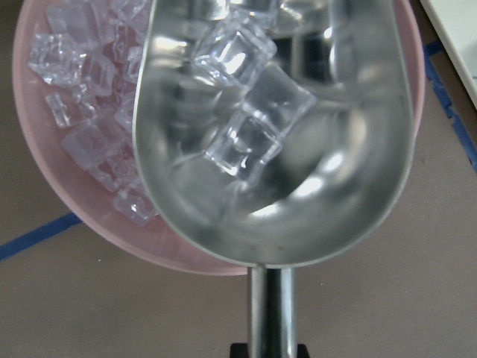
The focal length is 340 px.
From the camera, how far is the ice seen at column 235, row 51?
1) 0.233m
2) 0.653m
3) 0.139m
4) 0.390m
3)
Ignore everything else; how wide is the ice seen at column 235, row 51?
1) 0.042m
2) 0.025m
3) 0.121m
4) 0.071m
2)
